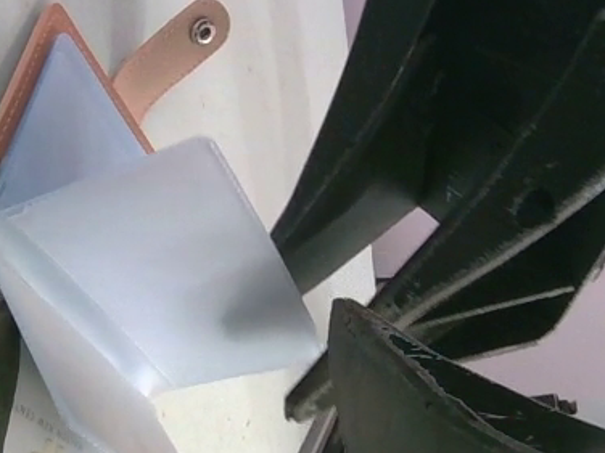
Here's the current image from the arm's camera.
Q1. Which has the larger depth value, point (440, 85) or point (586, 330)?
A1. point (586, 330)

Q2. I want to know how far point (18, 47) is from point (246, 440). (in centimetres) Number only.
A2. 22.0

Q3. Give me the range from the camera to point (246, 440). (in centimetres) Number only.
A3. 33.1

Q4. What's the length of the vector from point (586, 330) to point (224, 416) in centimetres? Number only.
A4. 54.3

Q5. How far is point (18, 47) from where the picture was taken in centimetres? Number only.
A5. 18.0

